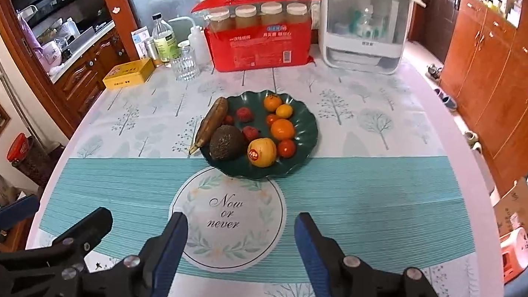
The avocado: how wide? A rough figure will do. about 7 cm
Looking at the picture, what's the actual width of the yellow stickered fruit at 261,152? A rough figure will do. about 5 cm
